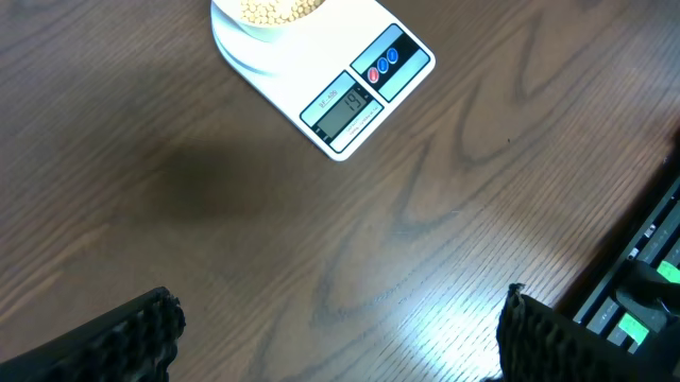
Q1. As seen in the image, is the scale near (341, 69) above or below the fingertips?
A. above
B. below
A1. A. above

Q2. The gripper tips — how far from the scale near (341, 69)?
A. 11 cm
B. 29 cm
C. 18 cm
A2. B. 29 cm

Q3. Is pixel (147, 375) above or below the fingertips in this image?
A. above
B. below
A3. B. below

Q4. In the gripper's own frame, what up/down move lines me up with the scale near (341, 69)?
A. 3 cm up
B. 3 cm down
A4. A. 3 cm up

